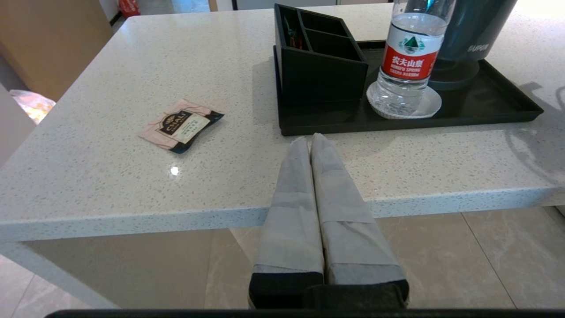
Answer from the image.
### Who's farther from the camera here, the tray located at [397, 125] or the spot at [499, 39]?
The spot at [499, 39]

### Compared with the black divided box located at [322, 75], is the spot at [51, 292] closer to the camera?
No

### Which is at a greater distance from the camera, the spot at [541, 27] or the spot at [463, 39]?
The spot at [541, 27]

### Please report the distance between the lens and the pale-pink tea sachet located at [180, 130].
38.8 centimeters

### What's the depth of the spot at [398, 69] in this frame?
35.7 centimeters

### What's the distance between the tray located at [397, 125] and the black divided box located at [322, 75]?
12.0 centimeters

### From the camera's viewpoint, is the spot at [81, 59] closer in than the spot at [473, 263]?
No

